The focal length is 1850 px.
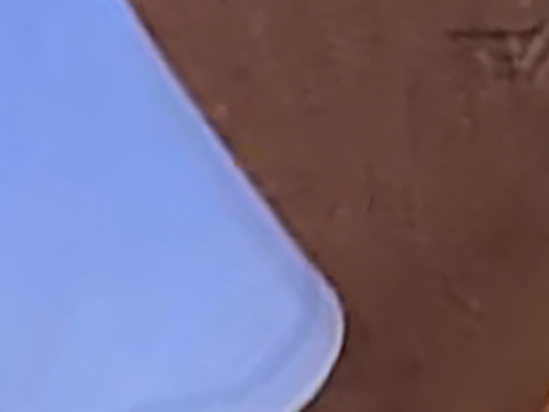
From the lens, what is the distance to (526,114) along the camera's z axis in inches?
60.72

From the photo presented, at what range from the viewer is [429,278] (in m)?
1.535

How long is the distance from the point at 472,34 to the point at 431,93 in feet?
0.222

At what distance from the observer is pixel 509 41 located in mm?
1574

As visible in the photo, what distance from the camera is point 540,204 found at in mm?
1521

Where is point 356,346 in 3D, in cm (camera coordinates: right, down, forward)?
(6.8, 11.6, 153.3)

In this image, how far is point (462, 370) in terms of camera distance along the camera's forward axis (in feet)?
4.992

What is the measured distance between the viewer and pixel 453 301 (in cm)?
153.1

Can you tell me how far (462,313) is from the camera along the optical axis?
152.7 centimetres

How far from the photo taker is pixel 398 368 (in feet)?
5.016

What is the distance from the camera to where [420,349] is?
5.016 ft

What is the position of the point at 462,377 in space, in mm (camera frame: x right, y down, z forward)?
(155, 141, 1520)

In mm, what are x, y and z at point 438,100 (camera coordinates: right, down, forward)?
(139, -89, 1555)
